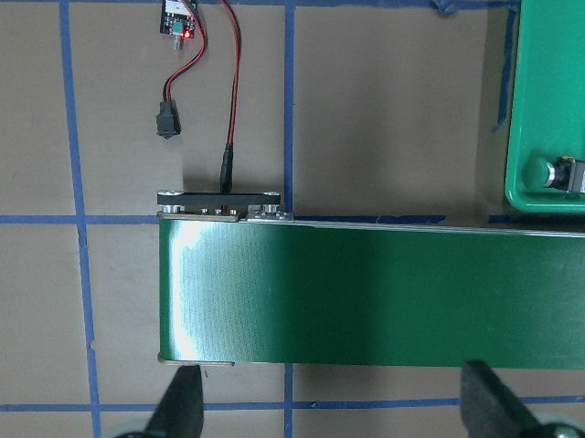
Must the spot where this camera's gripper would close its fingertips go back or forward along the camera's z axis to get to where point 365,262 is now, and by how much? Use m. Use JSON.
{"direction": "forward", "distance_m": 0.274}

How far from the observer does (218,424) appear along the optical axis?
54.0 centimetres

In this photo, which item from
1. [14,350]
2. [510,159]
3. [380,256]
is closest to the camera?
[380,256]

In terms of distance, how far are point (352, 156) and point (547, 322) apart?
277 millimetres

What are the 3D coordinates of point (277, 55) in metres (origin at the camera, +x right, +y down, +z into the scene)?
(-0.019, -0.183, 0.467)

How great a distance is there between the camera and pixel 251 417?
21.27 inches

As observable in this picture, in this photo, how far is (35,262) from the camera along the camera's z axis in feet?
1.629

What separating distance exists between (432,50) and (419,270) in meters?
0.245

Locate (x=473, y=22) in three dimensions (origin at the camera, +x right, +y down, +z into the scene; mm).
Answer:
(198, -220, 468)

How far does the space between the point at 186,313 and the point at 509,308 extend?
338 mm

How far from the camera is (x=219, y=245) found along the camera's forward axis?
425 millimetres

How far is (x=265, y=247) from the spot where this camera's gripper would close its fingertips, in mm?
272

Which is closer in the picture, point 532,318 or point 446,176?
point 532,318

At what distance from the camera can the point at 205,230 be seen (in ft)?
1.385

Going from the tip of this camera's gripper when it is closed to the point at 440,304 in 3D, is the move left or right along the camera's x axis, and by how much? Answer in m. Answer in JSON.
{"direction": "right", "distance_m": 0.139}

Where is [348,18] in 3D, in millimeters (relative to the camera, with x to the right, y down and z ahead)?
(59, -221, 463)

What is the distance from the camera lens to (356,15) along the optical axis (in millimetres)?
463

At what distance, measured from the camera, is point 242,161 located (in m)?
0.485

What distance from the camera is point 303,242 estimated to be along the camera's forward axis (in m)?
0.428

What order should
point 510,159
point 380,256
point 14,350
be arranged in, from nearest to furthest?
point 380,256 < point 510,159 < point 14,350

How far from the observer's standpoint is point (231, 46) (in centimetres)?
46.3

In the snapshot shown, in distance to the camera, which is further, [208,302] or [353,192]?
[353,192]

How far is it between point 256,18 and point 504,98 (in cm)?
29.2

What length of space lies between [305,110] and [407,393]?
37.5cm

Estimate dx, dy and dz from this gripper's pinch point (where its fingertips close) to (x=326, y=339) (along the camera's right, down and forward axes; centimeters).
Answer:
(2.1, 6.8, 28.5)

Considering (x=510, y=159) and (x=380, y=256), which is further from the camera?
(x=510, y=159)

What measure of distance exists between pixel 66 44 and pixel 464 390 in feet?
1.649
